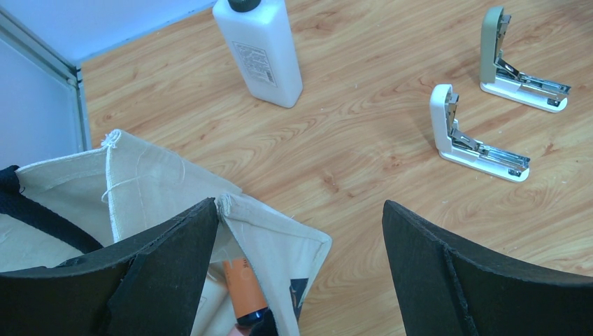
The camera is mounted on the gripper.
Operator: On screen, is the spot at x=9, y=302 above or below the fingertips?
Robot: below
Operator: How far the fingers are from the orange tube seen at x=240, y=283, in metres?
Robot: 0.216
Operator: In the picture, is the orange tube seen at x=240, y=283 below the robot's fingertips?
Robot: yes
